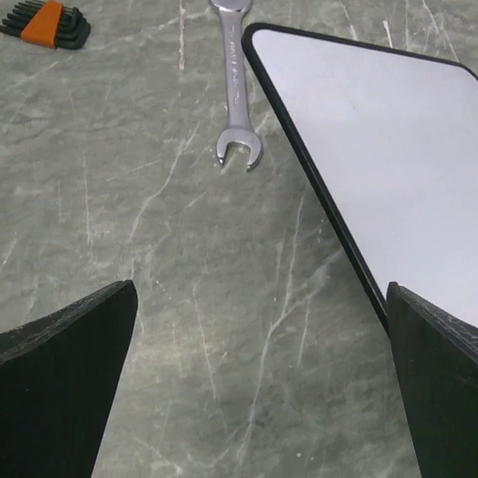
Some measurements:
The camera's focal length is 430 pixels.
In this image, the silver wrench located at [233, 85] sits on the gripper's left.
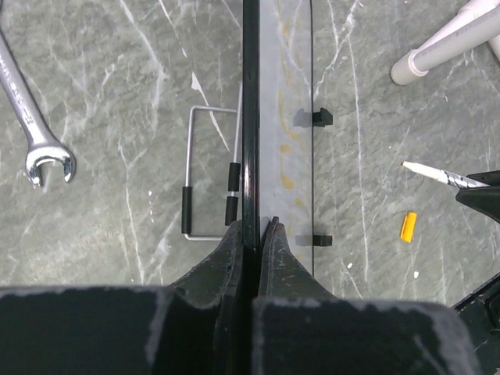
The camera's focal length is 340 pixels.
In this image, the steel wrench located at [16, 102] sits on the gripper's left.
